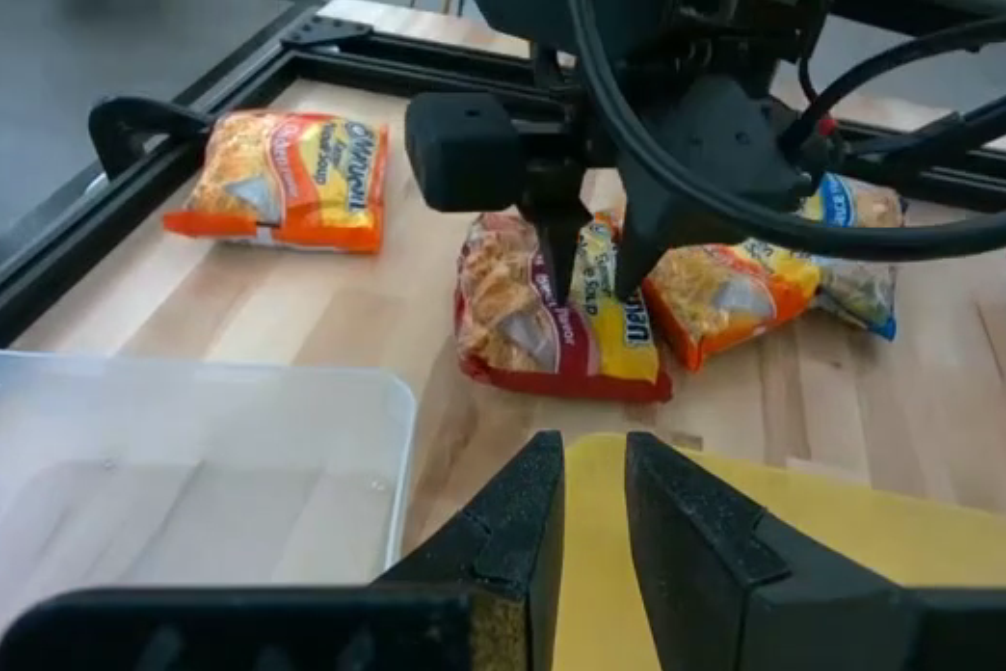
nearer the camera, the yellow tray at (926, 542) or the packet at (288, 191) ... the yellow tray
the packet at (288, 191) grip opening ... 4.2 inches
